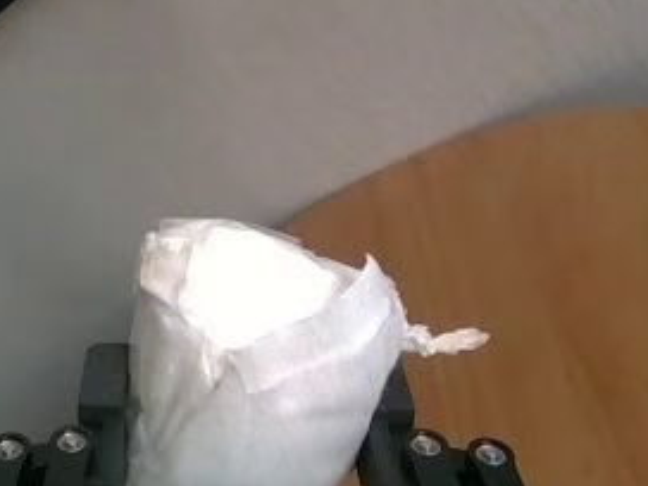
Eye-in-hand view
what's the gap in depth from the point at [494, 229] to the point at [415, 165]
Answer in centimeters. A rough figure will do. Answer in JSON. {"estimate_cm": 9}
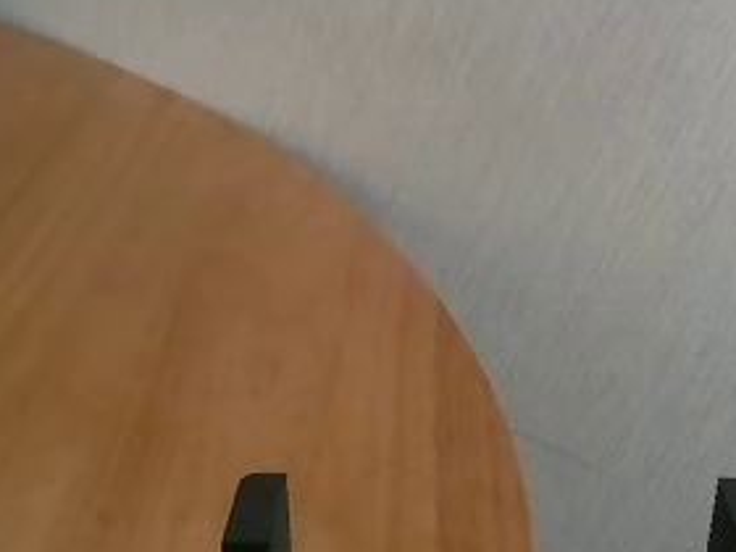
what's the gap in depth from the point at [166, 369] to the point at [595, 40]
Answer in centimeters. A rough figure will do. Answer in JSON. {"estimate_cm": 11}
